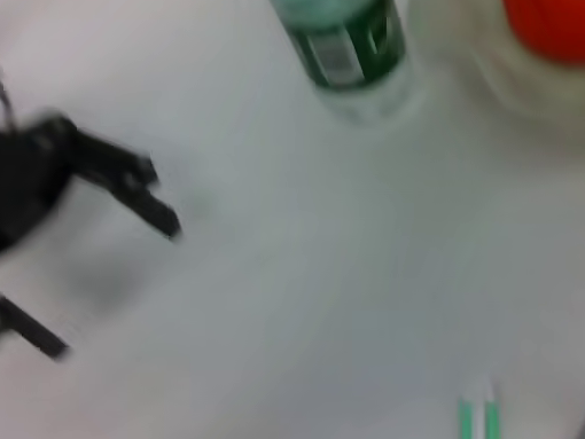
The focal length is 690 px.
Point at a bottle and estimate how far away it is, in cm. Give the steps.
Position in the image: (340, 24)
Endpoints: (289, 38), (397, 10)
Apparent size = √((397 − 289)² + (38 − 10)²) = 112 px
True size ≈ 5.5 cm
Depth = focal length × true size ÷ apparent size = 690 × 5.5 ÷ 112 = 33.9 cm
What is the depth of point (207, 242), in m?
0.368
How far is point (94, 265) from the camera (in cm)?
37.8
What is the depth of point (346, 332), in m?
0.326
